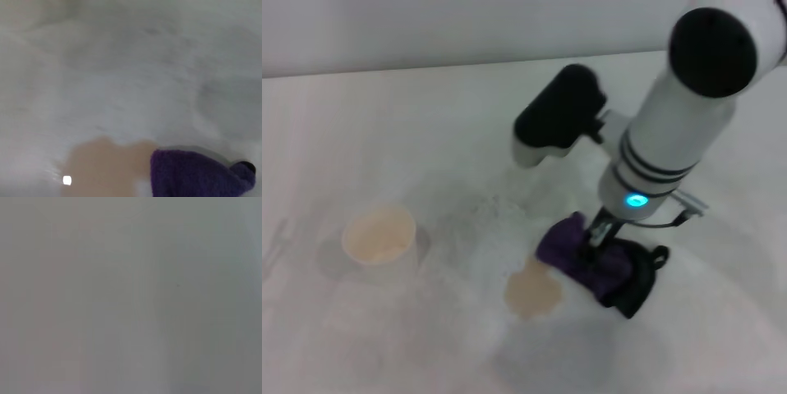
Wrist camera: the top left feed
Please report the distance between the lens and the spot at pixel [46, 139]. 21.4 centimeters
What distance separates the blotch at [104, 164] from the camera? 21.4 centimeters
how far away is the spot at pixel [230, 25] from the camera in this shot 22.8 centimeters
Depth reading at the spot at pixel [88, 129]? 21.6 centimeters
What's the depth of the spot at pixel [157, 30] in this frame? 22.7 centimeters
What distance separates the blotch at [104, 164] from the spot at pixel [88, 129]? 3.3 centimeters
